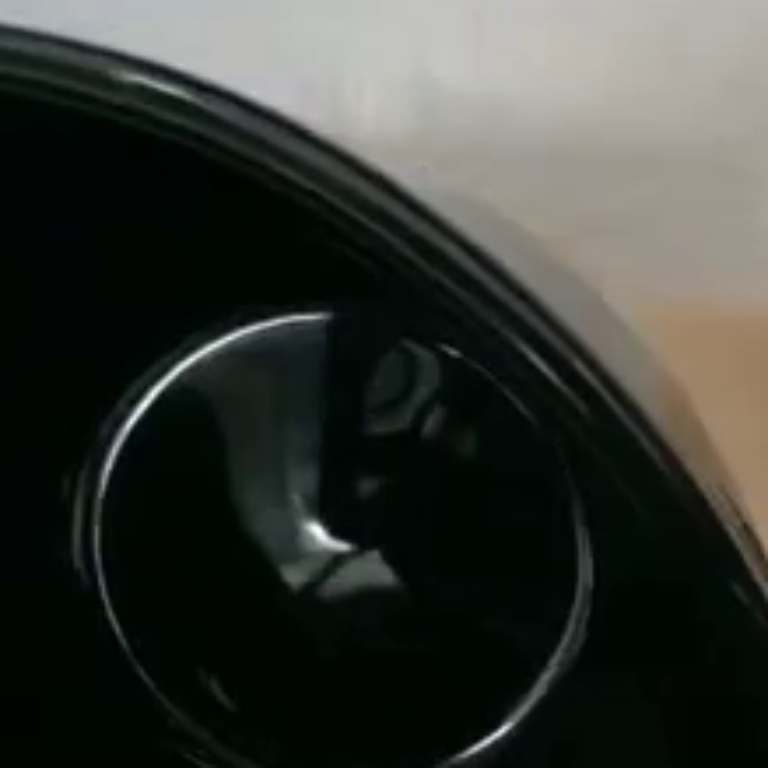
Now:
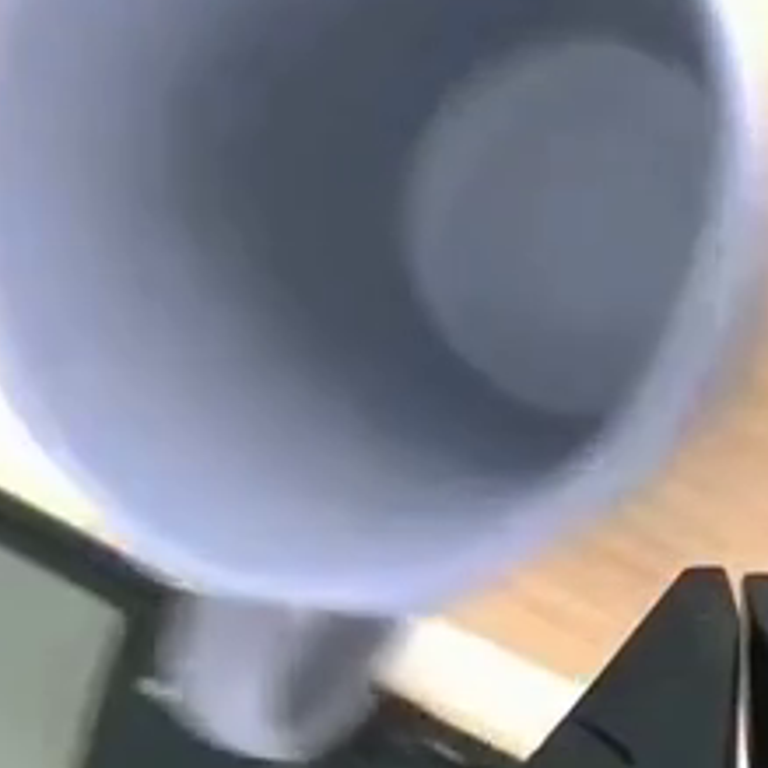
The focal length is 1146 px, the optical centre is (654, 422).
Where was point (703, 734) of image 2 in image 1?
on the gripper
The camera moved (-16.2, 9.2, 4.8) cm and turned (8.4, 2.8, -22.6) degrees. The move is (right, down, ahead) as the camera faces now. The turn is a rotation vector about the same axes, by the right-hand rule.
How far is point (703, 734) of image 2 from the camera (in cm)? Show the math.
Match in image 1: it moves with the camera, so can't triangulate
Estimated depth ~ 7.3 cm
